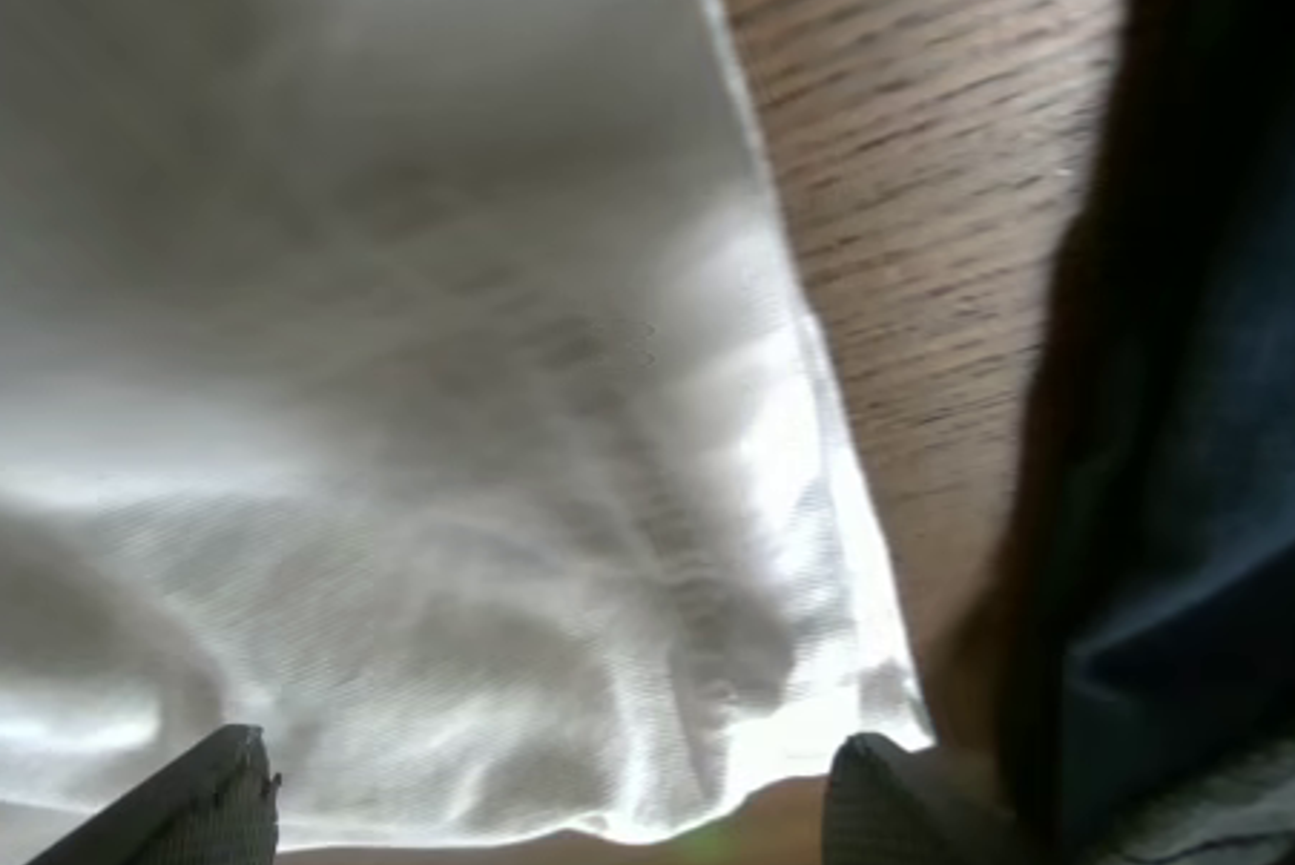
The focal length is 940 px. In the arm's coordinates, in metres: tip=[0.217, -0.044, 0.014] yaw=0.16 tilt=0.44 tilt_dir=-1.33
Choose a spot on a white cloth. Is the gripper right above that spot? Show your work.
White cloth: pixel (234, 375)
Spot straight below the gripper: (540, 571)
Gap right in the picture ≈ -0.027 m
Gap up in the picture ≈ 0.033 m
Picture right, in the arm's axes = (cos(yaw), sin(yaw)) = (cos(0.16), sin(0.16)) = (0.987, 0.159)
Picture up, in the arm's axes = (-sin(yaw), cos(yaw)) = (-0.159, 0.987)
Move = gap right * picture right + gap up * picture up = -0.027 * (0.987, 0.159) + 0.033 * (-0.159, 0.987) = (-0.032, 0.028) m
New position = tip + move = (0.217, -0.044) + (-0.032, 0.028) = (0.185, -0.016) m
Length of the move = sqrt((-0.032)^2 + 0.028^2) = 0.043 m
Lined up (within 0.02 m)? 0.043 >= 0.02, so no
